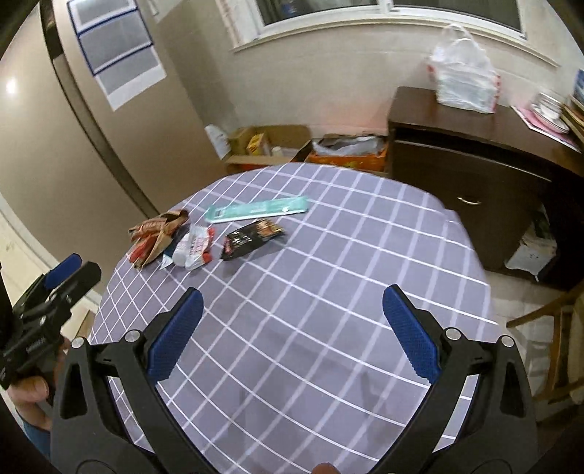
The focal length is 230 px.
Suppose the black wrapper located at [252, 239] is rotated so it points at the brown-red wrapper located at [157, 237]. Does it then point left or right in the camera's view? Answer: left
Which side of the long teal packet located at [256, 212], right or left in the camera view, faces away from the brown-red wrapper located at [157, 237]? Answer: right
